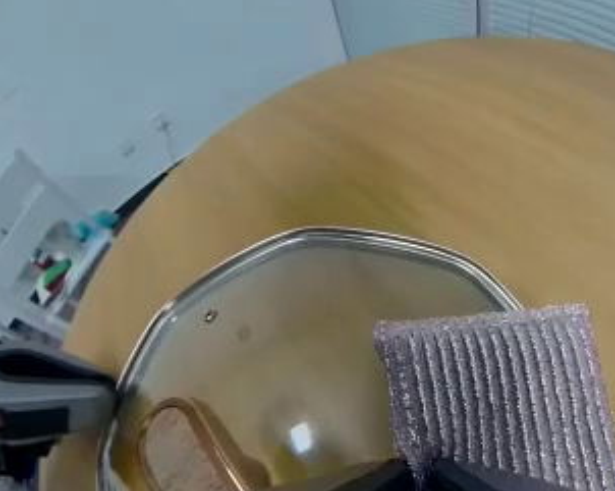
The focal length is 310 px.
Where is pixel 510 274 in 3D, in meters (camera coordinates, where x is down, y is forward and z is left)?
(0.013, 0.150, -0.114)

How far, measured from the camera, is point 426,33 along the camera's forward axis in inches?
36.00

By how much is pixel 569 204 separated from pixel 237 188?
0.28 m

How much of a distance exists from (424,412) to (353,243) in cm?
12.4

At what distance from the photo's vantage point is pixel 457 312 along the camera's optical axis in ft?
0.48

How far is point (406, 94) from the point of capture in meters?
0.33

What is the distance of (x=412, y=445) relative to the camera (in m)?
0.09

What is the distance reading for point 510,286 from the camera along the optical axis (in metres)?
0.15

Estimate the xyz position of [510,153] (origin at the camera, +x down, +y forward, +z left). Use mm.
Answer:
(-82, 213, -155)

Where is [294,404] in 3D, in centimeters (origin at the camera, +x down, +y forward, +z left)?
(8.3, 15.5, 1.1)

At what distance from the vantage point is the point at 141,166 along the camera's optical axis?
78.63 inches

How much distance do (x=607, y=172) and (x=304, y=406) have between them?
27.5 cm

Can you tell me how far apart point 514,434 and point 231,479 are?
9.8 centimetres

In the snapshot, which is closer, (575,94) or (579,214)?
(579,214)

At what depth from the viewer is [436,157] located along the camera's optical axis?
0.24 m

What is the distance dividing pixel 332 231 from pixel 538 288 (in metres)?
0.14

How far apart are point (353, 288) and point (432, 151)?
0.14m

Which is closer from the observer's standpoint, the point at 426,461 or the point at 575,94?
the point at 426,461

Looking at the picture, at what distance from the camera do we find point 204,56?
1.70 m

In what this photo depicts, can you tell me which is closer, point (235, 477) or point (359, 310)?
point (235, 477)

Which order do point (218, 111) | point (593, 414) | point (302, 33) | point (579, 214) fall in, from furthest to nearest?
1. point (218, 111)
2. point (302, 33)
3. point (579, 214)
4. point (593, 414)

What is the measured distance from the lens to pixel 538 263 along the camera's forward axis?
14.7 centimetres

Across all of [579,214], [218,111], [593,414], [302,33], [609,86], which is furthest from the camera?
[218,111]
